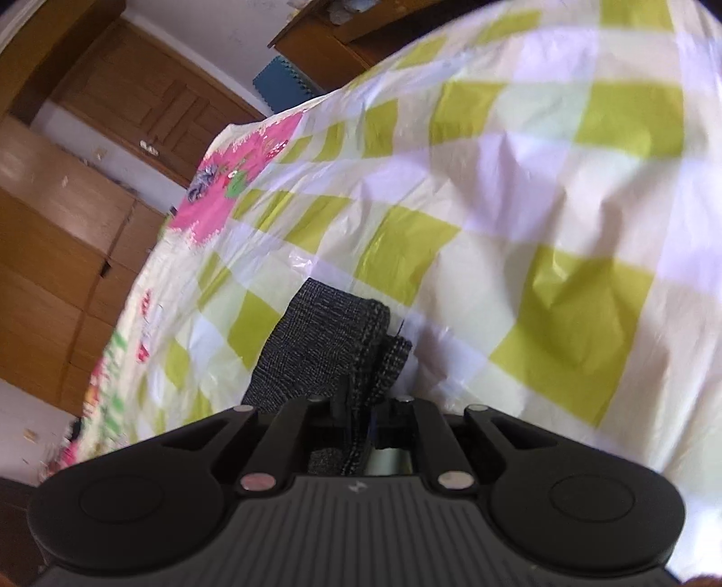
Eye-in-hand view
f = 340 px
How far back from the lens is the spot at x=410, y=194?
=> 0.215m
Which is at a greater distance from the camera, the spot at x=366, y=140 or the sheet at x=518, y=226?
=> The spot at x=366, y=140
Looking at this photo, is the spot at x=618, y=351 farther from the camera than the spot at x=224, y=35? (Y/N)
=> N
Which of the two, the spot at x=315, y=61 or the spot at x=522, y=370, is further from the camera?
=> The spot at x=315, y=61
